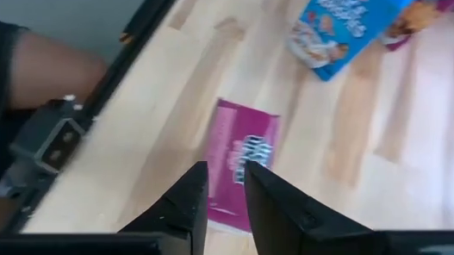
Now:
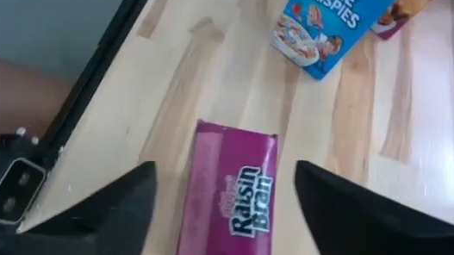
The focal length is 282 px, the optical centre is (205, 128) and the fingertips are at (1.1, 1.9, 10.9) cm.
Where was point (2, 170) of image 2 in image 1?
[54, 126]
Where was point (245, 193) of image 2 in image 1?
[248, 154]
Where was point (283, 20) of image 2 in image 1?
[299, 25]
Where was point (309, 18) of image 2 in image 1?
[322, 25]
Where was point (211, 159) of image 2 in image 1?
[226, 127]
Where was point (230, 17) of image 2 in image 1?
[252, 18]
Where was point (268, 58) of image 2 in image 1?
[282, 58]
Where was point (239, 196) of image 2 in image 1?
[243, 156]
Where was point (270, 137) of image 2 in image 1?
[274, 117]
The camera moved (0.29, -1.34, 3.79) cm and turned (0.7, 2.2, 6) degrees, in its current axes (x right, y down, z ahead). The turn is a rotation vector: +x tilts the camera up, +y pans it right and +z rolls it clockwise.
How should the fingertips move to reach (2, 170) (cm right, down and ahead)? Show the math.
Match in image 1: (54, 126)
Lens distortion: small
With the camera's turn undone = (54, 126) rotated by (-0.7, -2.2, -6) degrees = (41, 146)
Shift in x = 41 - 2 = 39 px
Pixels from centre = 41 - 205 = -164 px
Depth = (focal length * move right - pixels from centre * move ahead) / shift = (282 * 0.29 - (-164) * 3.79) / 39 = (81.78 - (-621.56)) / 39 = 703.34 / 39 = 18.0 cm
Right of the camera ≈ -13.2 cm
Down from the camera ≈ 2.7 cm
Offset = (right, down, depth) - fingertips = (-13.2, 2.7, 18.0) - (1.1, 1.9, 10.9) = (-14.3, 0.8, 7.1) cm
Would the fingertips close on that exact spot? no
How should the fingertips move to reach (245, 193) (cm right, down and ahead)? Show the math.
Match in image 1: (248, 154)
Lens distortion: small
With the camera's turn undone = (248, 154) rotated by (-0.7, -2.2, -6) degrees = (240, 153)
Shift in y = 153 - 193 = -40 px
Pixels from centre = 153 - 128 = 25 px
Depth = (focal length * move down - pixels from centre * move ahead) / shift = (282 * (-1.34) - 25 * 3.79) / (-40) = (-377.88 - 94.75) / (-40) = -472.63 / (-40) = 11.8 cm
Right of the camera = (x - centre x) * depth / focal length = (245 - 205) * 11.8 / 282 = 1.7 cm
Down from the camera = (y - centre y) * depth / focal length = (193 - 128) * 11.8 / 282 = 2.7 cm
Offset = (right, down, depth) - fingertips = (1.7, 2.7, 11.8) - (1.1, 1.9, 10.9) = (0.6, 0.8, 0.9) cm
Would the fingertips close on that exact spot? maybe
